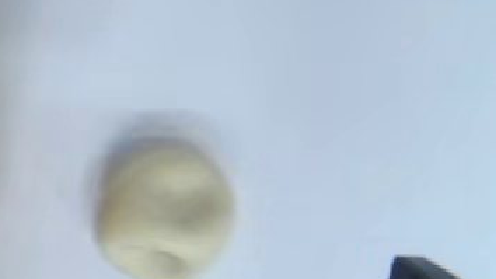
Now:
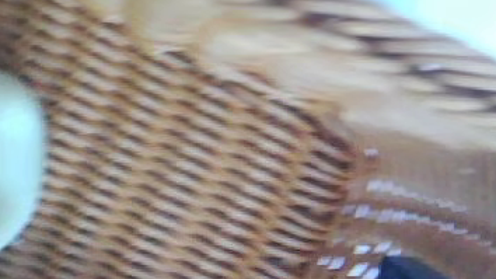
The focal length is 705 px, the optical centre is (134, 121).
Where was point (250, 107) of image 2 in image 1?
out of view
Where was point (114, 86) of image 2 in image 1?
out of view
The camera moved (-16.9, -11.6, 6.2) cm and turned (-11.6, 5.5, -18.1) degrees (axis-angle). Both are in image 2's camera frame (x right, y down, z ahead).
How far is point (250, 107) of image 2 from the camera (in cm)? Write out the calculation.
Match in image 1: out of view, so can't triangulate
Estimated depth: about 23.9 cm
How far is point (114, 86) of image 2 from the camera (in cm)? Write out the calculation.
Match in image 1: out of view, so can't triangulate
Estimated depth: about 23.9 cm
